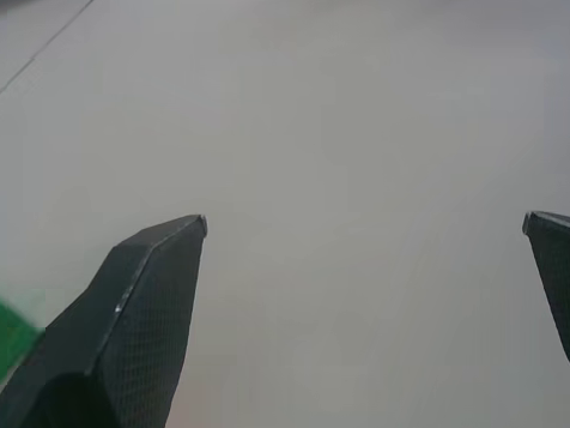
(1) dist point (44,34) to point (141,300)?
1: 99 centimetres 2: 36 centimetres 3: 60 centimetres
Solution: 2
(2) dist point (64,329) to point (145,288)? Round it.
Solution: 1 centimetre
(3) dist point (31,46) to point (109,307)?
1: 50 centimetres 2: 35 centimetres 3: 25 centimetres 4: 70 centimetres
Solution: 2
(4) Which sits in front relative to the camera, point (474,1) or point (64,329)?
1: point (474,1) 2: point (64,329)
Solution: 2
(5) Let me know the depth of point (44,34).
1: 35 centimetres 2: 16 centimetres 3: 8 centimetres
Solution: 1
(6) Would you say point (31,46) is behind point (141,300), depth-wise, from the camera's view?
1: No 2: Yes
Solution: 2
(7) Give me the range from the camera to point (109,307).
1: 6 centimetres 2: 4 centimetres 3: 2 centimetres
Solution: 1
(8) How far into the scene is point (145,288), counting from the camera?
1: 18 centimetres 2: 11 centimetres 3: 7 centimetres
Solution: 3
